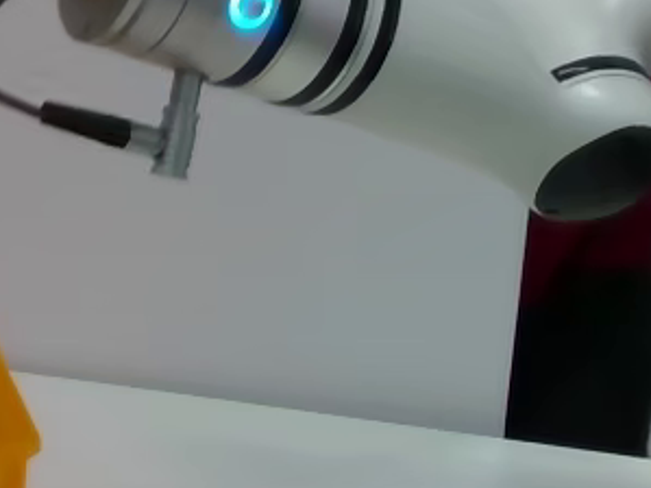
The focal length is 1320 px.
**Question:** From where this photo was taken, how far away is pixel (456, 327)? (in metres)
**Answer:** ~0.822 m.

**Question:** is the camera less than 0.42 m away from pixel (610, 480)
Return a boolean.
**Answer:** False

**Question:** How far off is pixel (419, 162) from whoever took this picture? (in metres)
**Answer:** ~0.814 m.

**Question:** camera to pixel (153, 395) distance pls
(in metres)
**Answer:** ~0.834 m.

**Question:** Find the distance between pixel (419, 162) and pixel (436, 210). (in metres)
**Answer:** ~0.031 m.

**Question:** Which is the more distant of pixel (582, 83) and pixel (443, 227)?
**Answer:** Pixel (443, 227).

